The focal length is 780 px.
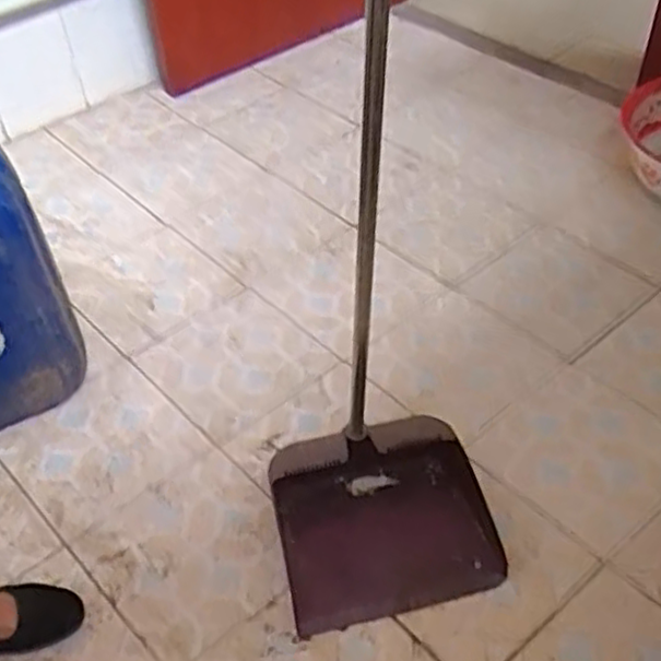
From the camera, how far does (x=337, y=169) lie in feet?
5.289

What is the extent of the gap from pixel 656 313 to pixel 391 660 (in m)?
0.724

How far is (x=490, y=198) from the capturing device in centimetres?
152.4

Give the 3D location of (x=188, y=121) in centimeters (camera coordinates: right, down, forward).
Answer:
(-31.2, -45.2, 177.5)

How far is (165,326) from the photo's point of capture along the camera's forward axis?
51.55 inches

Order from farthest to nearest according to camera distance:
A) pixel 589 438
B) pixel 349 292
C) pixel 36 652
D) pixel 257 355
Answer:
pixel 349 292 → pixel 257 355 → pixel 589 438 → pixel 36 652

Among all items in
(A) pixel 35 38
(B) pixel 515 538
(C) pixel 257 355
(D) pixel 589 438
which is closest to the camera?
(B) pixel 515 538

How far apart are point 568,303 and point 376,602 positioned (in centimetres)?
64.0

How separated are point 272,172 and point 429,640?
1010 millimetres

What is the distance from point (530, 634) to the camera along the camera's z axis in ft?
2.996

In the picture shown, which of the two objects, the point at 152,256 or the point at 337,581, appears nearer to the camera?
the point at 337,581

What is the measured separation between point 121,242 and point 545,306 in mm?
778

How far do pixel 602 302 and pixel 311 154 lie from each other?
2.246 ft

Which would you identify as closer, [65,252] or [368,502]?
[368,502]

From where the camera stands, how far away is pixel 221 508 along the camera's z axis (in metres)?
1.055

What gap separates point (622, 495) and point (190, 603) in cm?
59.7

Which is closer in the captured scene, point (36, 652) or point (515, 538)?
point (36, 652)

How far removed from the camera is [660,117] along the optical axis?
1.607 metres

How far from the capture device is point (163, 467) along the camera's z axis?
3.680 feet

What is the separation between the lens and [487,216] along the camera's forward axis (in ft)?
4.917

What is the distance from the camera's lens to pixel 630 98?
163.5cm

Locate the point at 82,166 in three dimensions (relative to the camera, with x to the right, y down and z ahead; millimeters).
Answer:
(-512, -332, 1657)

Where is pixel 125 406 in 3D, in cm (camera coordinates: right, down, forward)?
(-31.6, 12.0, 119.2)
